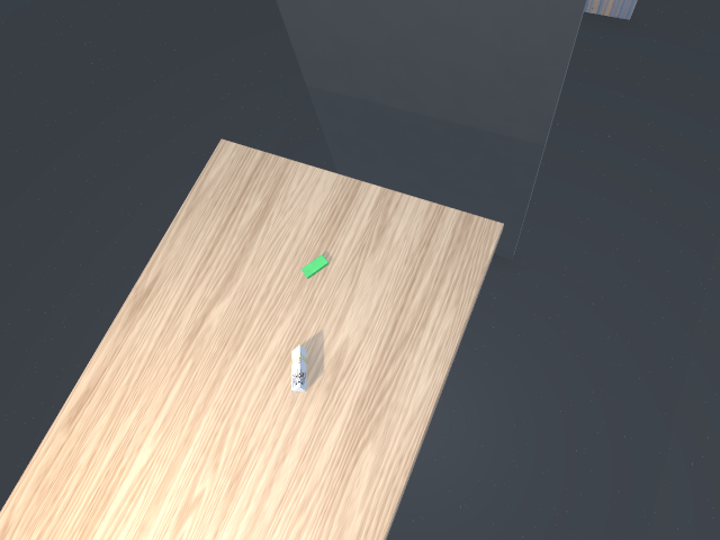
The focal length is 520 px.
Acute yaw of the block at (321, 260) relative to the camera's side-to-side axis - 35°
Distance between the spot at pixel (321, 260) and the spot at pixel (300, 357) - 182 mm
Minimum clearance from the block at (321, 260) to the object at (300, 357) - 128 mm
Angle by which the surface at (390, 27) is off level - 90°
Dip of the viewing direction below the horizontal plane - 66°
